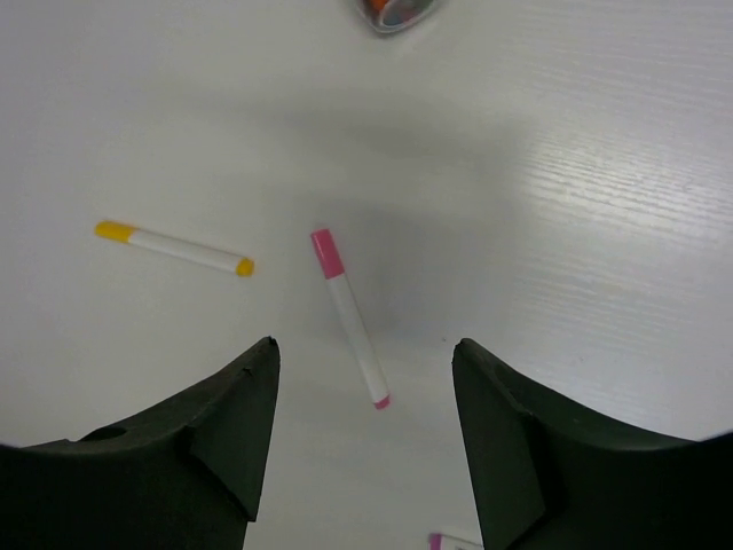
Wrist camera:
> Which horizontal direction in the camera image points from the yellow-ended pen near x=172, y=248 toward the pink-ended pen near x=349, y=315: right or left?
Right
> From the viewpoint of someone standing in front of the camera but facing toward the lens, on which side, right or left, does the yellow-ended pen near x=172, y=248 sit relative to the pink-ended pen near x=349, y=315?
Right
